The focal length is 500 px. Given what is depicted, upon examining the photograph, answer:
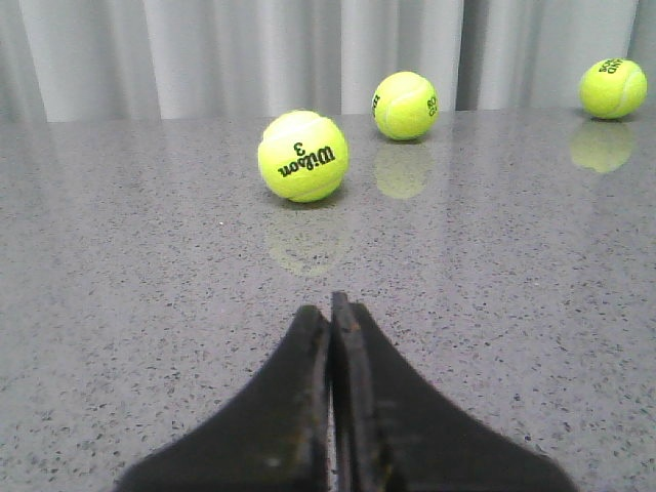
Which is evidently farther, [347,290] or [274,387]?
[347,290]

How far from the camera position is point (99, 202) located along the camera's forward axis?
1.315 ft

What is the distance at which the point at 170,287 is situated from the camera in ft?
0.924

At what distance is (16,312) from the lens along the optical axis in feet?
0.870

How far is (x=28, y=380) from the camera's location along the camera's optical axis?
0.217 meters

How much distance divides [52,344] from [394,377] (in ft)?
0.704

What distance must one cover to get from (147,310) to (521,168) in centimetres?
32.9

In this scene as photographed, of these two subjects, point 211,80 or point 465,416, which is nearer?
point 465,416

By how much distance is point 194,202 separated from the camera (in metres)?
0.395

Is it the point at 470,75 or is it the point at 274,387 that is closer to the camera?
the point at 274,387

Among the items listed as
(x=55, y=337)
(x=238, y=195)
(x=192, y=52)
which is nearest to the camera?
(x=55, y=337)

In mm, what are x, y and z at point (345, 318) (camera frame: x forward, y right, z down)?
(103, 4, 19)

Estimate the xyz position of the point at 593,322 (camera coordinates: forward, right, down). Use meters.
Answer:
(0.242, 0.126, 0.046)

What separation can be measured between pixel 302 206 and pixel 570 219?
0.187m

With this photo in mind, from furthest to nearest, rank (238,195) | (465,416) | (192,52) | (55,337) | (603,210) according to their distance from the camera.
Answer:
(192,52) > (238,195) > (603,210) > (55,337) > (465,416)

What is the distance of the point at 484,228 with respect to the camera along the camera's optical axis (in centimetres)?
33.8

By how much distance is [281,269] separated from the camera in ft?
0.974

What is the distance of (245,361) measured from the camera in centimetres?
22.4

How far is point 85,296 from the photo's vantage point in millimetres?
277

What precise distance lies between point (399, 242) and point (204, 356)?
147mm

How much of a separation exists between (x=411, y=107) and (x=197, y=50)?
0.965ft

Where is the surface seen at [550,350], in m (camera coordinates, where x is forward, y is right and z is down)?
(0.225, 0.098, 0.055)

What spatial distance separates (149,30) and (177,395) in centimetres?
51.8
